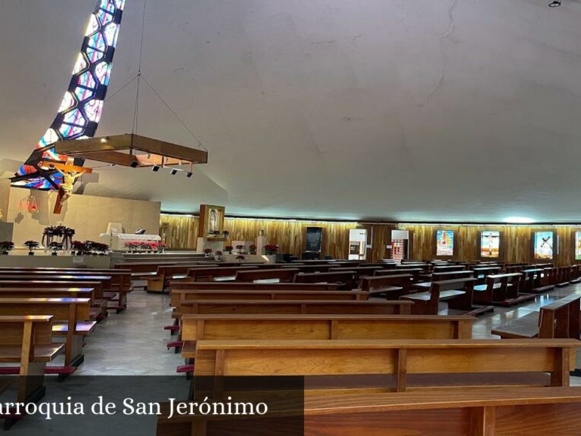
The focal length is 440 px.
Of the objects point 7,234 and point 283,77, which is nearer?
point 283,77

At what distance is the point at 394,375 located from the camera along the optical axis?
1.90 m

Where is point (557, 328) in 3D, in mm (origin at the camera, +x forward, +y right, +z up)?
(3768, 2417, -996)

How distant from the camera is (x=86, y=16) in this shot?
6.93 m

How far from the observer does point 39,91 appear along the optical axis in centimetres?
835

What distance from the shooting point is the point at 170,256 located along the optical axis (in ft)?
40.3

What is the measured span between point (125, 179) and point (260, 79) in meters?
6.81

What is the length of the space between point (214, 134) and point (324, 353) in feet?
28.3

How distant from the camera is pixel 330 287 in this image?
5072mm

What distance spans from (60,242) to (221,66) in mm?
7926

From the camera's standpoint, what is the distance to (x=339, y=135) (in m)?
9.40

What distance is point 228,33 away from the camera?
6.95 m

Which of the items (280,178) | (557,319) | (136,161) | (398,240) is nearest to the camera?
(557,319)

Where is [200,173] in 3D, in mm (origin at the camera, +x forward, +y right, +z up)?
(12427, -2459, 1229)

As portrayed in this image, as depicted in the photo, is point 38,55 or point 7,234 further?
point 7,234

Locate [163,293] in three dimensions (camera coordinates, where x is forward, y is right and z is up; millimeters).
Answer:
(8257, -2298, -1378)

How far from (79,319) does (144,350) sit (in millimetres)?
735

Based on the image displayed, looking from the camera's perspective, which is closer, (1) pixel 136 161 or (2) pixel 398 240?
(1) pixel 136 161

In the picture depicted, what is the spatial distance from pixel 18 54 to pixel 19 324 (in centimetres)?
641

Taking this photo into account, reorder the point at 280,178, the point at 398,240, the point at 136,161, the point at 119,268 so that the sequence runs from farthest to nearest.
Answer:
the point at 398,240
the point at 280,178
the point at 119,268
the point at 136,161

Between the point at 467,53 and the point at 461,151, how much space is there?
10.5 ft

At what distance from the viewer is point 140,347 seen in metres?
3.94

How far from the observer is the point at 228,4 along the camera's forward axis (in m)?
6.33
